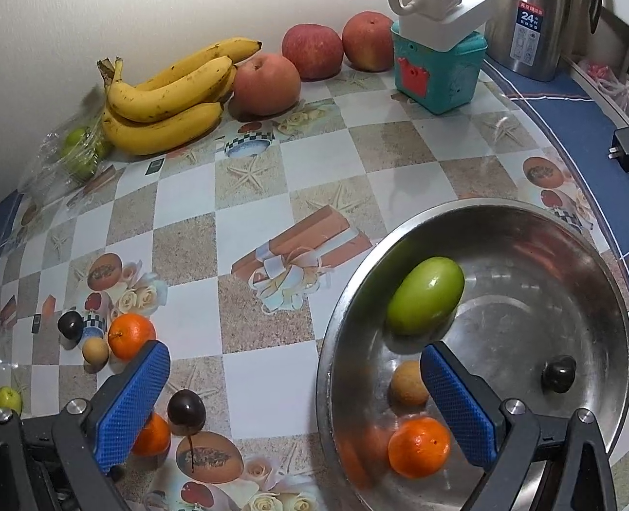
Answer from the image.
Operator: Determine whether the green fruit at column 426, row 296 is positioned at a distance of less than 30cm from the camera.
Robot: yep
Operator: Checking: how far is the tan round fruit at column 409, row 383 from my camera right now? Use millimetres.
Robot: Roughly 152mm.
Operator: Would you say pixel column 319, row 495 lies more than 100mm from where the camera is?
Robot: yep
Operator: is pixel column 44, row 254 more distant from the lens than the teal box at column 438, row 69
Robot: yep
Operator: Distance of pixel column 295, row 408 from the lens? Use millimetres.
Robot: The depth is 174mm.
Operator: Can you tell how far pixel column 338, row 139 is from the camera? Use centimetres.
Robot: 26.4cm or so.
